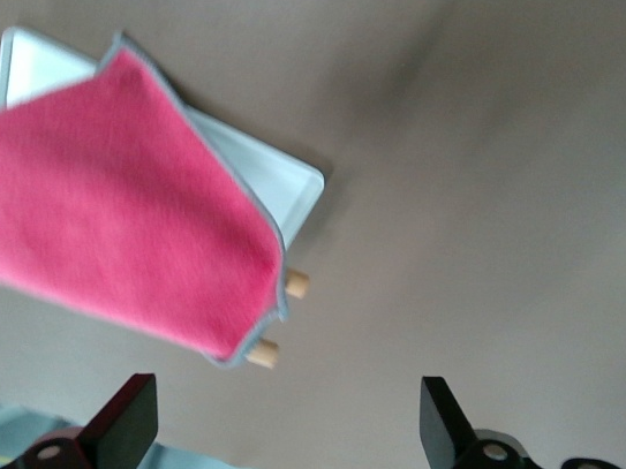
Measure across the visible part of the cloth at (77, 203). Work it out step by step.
Real size ≈ 16.7 cm
Edge pixels: (6, 111), (189, 347)
Apparent size = √((189 - 6)² + (347 - 111)²) = 299 px
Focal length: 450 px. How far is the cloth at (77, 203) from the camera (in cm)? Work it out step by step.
Distance = focal length × real size / apparent size = 450 × 16.7 / 299 = 25.1 cm
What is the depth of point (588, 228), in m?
0.376
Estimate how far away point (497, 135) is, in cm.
33.2
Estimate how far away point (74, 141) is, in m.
0.254
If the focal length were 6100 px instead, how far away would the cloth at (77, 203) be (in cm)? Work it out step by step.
Distance = focal length × real size / apparent size = 6100 × 16.7 / 299 = 340.7 cm
